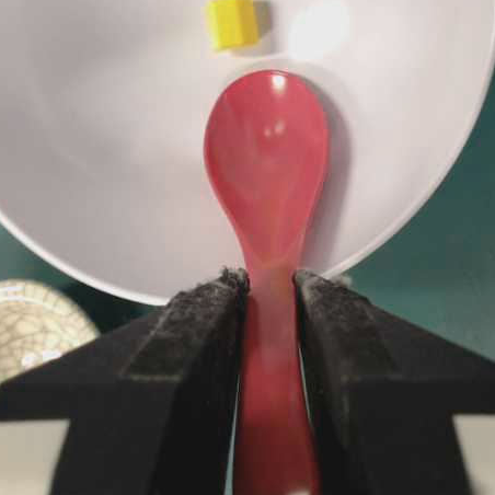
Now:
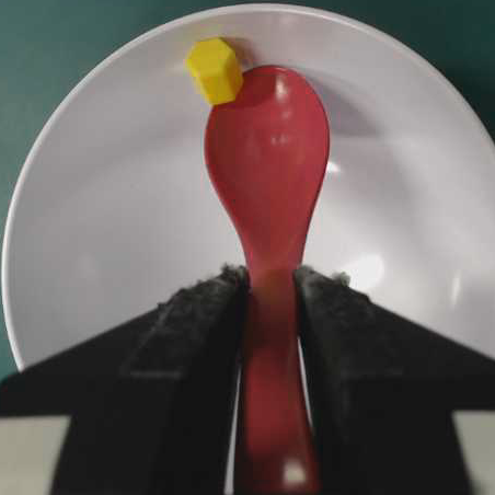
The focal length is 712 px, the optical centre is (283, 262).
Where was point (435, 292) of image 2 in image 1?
[397, 49]
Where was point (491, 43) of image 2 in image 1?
out of view
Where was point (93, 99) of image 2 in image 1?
out of view
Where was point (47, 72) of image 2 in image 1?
out of view
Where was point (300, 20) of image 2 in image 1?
out of view
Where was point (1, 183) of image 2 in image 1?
out of view
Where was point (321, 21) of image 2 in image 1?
out of view
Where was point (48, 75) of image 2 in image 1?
out of view
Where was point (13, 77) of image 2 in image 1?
out of view
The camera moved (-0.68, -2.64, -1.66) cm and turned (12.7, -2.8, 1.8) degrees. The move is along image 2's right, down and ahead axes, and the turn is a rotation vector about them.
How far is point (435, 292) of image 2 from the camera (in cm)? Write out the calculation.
Same point in image 1: (397, 49)
Lens distortion: small
Without the rotation = (397, 49) rotated by (-12.7, 2.8, -1.8) degrees = (424, 208)
Shift in y = 208 - 292 = -84 px
Pixels from centre = 208 - 262 = -54 px
Depth = (focal length · move down - pixels from centre · move ahead) / shift = (712 · (-2.64) - (-54) · (-1.66)) / (-84) = (-1879.68 - 89.64) / (-84) = -1969.32 / (-84) = 23.4 cm
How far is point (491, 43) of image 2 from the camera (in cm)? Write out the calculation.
Same point in image 1: out of view, so can't triangulate
Depth ≈ 25.6 cm
